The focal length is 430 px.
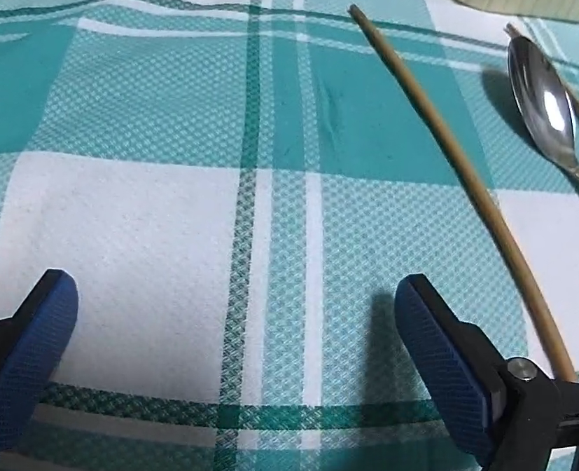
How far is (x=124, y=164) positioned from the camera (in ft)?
0.439

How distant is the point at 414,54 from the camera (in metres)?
0.187

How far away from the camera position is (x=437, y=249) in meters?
0.139

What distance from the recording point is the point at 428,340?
10.0 cm

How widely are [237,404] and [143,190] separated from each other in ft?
0.234

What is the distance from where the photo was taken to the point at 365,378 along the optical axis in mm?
116

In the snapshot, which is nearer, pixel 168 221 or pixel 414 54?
pixel 168 221

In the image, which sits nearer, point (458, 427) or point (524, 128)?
point (458, 427)

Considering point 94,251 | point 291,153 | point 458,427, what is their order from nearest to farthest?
point 458,427 → point 94,251 → point 291,153

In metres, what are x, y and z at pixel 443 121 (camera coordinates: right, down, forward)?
(0.064, -0.044, 0.165)

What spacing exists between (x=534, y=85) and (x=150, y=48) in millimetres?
171

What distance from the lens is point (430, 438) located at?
110 mm

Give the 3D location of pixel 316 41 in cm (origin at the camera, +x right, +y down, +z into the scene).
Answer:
(1.3, -8.6, 17.9)

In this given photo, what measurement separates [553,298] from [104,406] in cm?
14.9

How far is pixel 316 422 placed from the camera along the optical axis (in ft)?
0.356

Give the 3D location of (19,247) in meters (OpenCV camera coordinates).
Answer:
(-0.081, 0.007, 0.114)

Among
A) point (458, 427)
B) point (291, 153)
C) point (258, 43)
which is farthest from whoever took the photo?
point (258, 43)

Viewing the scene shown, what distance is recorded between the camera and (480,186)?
151 millimetres

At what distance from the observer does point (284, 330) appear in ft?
0.390

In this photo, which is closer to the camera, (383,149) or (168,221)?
(168,221)

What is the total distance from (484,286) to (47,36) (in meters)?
0.203

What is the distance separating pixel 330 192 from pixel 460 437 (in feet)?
0.289

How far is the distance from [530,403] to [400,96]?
136mm
